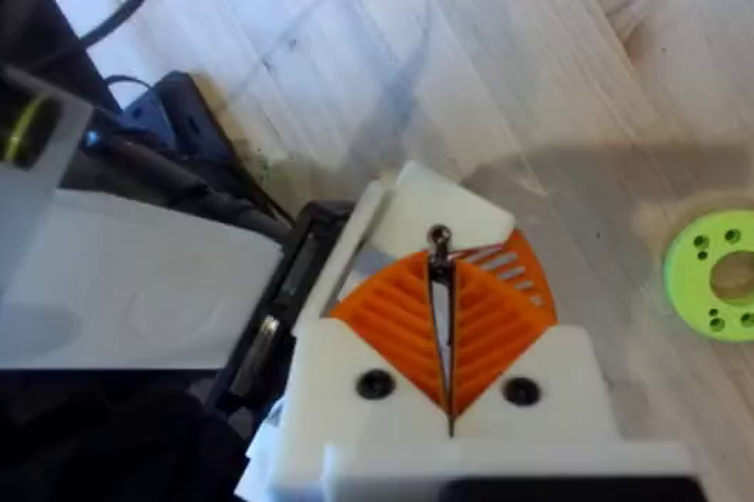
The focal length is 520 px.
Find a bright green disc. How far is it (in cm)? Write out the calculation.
Location: (746, 319)
Endpoints: (739, 210), (739, 341)
Apparent size = 341 - 210 = 131 px
Actual size ≈ 8.7 cm
Distance from the camera = focal length * actual size / apparent size = 520 * 8.7 / 131 = 34.5 cm
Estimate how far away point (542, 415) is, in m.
0.13
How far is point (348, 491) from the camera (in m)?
0.11
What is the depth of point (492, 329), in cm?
16.4
